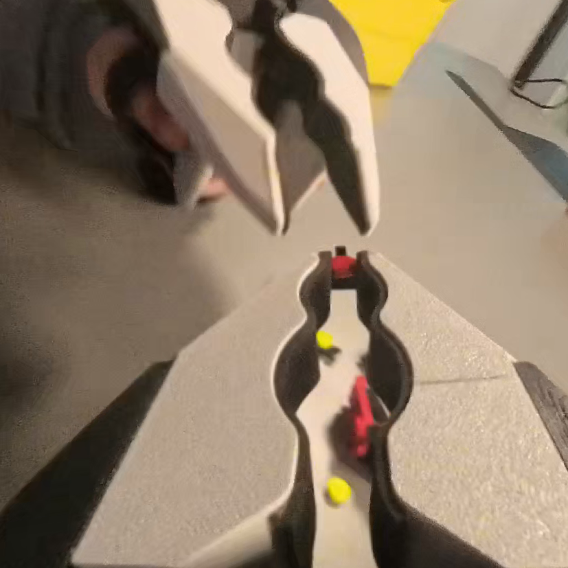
3D dist the spot at (406,55) to the spot at (281,537)	57 cm
depth of the spot at (31,253)	23 cm
camera depth of the spot at (421,32)	54 cm
camera range to the spot at (240,216)	30 cm
the spot at (281,537) z distance from camera	7 cm
depth to the spot at (354,451)	21 cm
measured depth of the spot at (406,55)	56 cm
the spot at (27,97) z distance from camera	30 cm
